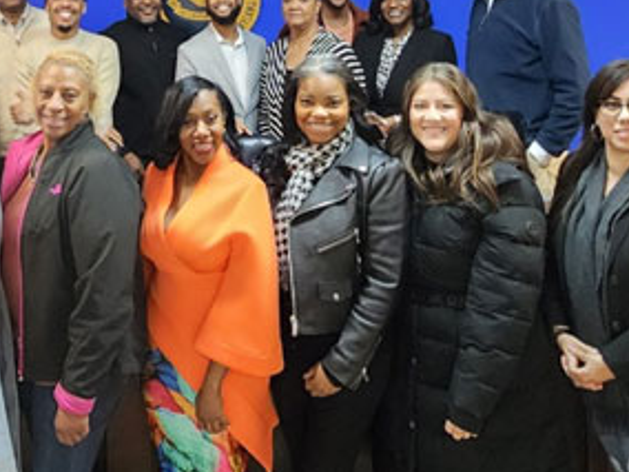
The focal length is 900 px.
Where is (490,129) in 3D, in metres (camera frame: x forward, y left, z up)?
(2.15, -0.41, 0.25)

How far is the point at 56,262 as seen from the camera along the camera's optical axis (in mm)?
2021

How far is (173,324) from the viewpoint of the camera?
84.7 inches

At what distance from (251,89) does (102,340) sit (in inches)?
71.9

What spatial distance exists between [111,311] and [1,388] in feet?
1.22

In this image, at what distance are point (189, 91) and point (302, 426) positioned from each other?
0.88 m

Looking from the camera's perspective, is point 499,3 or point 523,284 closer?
point 523,284

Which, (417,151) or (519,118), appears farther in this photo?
(519,118)

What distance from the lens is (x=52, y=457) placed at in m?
2.11

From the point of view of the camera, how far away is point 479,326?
81.7 inches

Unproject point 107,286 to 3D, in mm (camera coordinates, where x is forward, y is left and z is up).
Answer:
(1984, 467, -115)

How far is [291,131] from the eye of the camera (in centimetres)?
223

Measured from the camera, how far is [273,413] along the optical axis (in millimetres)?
2247

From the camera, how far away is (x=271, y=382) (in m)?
2.26

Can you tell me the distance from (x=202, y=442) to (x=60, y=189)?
71cm

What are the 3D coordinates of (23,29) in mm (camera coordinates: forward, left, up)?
(3787, 1271, 899)

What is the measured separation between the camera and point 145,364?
7.30 feet

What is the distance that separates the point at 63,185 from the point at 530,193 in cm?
107

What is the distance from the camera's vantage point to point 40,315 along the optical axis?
6.67ft

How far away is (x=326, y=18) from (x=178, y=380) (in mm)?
2147

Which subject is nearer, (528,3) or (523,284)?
(523,284)
